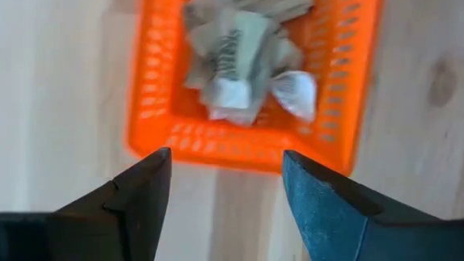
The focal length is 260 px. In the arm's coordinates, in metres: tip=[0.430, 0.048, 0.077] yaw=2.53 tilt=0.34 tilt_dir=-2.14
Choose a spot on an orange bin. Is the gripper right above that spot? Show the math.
Orange bin: pixel (333, 33)
Where the gripper would land: (228, 155)
Gap right in the image ~ 0.062 m
Gap up in the image ~ 0.067 m
Image right, in the arm's axes = (cos(yaw), sin(yaw)) = (cos(2.53), sin(2.53)) = (-0.819, 0.574)
Image up, in the arm's axes = (-sin(yaw), cos(yaw)) = (-0.574, -0.819)
Move = gap right * image right + gap up * image up = 0.062 * (-0.819, 0.574) + 0.067 * (-0.574, -0.819) = (-0.089, -0.019) m
Target = tip + move = (0.430, 0.048) + (-0.089, -0.019) = (0.341, 0.029) m
Distance to move = sqrt((-0.089)**2 + (-0.019)**2) = 0.091 m
Lined up (within 0.02 m)? 0.091 >= 0.02, so no
